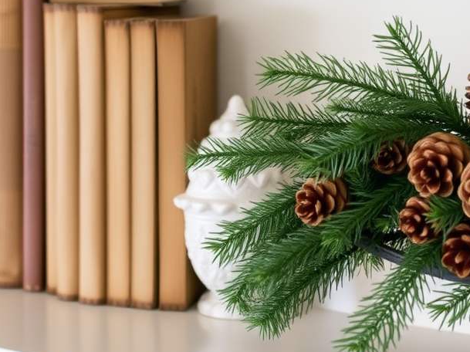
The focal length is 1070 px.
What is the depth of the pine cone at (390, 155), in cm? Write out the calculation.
Opposite edges: (373, 162), (406, 162)
Physical size ~ 2.0 cm
Apparent size = 406 - 373 = 33 px
Distance = focal length * physical size / apparent size = 1070 * 2.0 / 33 = 64.8 cm
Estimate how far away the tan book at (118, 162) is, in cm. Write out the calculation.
Opposite edges: (118, 19), (116, 305)
Physical size ~ 21.8 cm
Apparent size = sqrt((118 - 116)**2 + (305 - 19)**2) = 286 px
Distance = focal length * physical size / apparent size = 1070 * 21.8 / 286 = 81.6 cm
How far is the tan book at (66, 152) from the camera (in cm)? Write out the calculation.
Opposite edges: (64, 3), (68, 299)
Physical size ~ 23.3 cm
Apparent size = sqrt((68 - 64)**2 + (299 - 3)**2) = 296 px
Distance = focal length * physical size / apparent size = 1070 * 23.3 / 296 = 84.2 cm
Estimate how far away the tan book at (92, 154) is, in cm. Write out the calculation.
Opposite edges: (90, 5), (92, 304)
Physical size ~ 23.1 cm
Apparent size = sqrt((92 - 90)**2 + (304 - 5)**2) = 299 px
Distance = focal length * physical size / apparent size = 1070 * 23.1 / 299 = 82.7 cm
